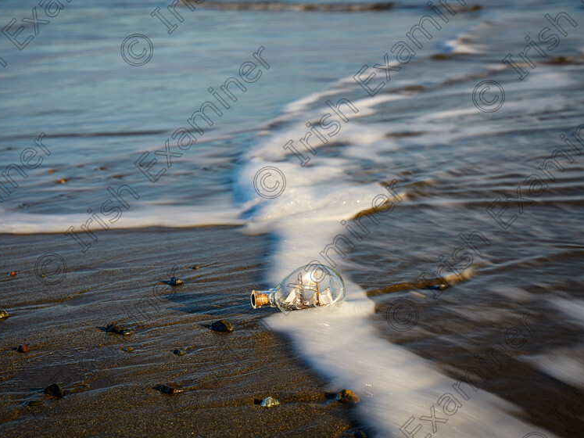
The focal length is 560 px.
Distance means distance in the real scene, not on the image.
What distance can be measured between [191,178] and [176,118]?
7.09 ft

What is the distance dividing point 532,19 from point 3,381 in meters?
15.5

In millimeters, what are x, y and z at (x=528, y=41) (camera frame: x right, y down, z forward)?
(5009, -3759, 12035)

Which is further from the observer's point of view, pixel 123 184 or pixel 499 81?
pixel 499 81

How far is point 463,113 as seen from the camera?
7361 mm

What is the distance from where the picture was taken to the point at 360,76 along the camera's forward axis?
9.56 metres

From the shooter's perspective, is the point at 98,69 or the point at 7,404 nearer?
the point at 7,404

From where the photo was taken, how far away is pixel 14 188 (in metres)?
5.40

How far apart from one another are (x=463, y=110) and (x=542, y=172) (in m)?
2.50

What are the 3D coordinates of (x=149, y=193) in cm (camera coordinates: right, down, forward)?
(-133, -24, 525)

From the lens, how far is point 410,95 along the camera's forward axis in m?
8.48

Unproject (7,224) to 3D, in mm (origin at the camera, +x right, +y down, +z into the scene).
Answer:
(-2333, 42, 4580)

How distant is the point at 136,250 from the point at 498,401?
268 centimetres

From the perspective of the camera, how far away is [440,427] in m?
2.35

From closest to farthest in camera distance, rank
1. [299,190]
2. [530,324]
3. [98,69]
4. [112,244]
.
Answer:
[530,324] < [112,244] < [299,190] < [98,69]

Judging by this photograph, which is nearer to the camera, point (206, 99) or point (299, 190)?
point (299, 190)

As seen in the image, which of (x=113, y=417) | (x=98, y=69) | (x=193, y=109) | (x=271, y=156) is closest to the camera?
(x=113, y=417)

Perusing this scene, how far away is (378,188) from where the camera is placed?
16.6 feet

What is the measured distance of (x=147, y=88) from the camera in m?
9.28

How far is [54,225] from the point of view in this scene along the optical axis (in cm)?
456

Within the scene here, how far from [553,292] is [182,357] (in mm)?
2144

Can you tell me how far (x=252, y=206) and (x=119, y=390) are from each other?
100 inches

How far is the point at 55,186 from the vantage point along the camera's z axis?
17.8ft
